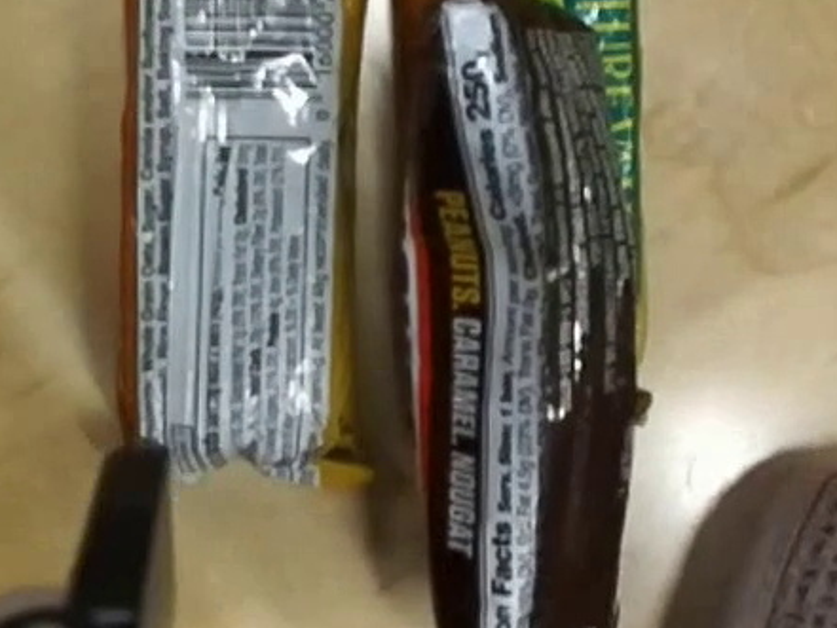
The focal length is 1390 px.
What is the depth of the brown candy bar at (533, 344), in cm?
22.0
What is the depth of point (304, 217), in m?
0.23
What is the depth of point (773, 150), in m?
0.26
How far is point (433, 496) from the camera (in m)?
0.23
